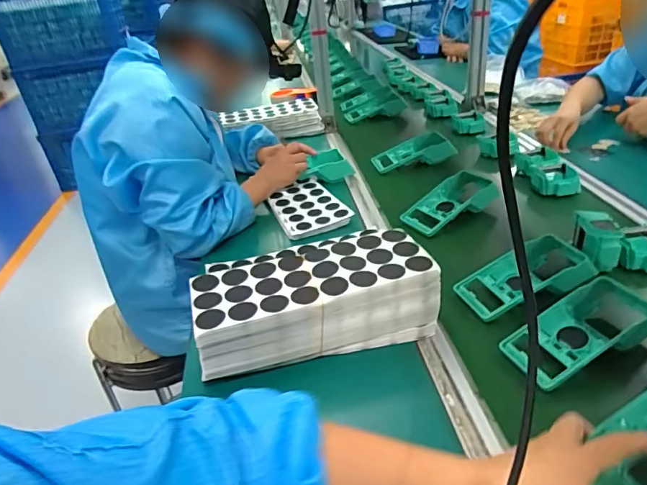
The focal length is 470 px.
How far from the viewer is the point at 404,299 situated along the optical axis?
583 millimetres

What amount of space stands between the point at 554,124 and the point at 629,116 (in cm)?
15.9

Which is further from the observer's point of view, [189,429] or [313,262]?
[313,262]

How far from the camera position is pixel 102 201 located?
807 millimetres

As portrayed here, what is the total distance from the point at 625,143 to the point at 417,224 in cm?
63.0

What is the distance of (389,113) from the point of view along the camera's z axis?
4.760 feet

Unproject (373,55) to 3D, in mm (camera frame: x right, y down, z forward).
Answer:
(292, -1088, 2711)

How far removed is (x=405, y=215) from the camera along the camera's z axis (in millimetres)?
872

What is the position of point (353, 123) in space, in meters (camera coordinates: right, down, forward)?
(0.090, -0.364, 1.427)

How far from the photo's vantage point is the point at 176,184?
0.790 metres

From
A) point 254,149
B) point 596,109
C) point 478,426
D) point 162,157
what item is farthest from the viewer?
point 596,109

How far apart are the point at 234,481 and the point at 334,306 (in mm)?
268

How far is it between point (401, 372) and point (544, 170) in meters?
0.614

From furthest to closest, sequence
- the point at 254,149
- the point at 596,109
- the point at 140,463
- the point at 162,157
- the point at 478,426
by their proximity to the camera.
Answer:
the point at 596,109 > the point at 254,149 > the point at 162,157 > the point at 478,426 > the point at 140,463

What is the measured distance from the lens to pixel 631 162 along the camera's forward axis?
1025 mm

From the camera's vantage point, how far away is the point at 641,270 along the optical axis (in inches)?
26.86

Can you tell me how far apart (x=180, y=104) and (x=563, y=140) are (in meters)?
0.848

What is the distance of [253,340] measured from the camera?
55.0 centimetres

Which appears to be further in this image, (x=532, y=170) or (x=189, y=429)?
(x=532, y=170)

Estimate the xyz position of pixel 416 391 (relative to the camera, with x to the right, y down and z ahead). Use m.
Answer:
(0.108, 0.173, 0.542)

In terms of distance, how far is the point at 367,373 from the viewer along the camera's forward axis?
1.888 ft

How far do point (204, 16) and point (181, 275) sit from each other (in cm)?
48.5

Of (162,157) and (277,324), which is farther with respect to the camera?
(162,157)
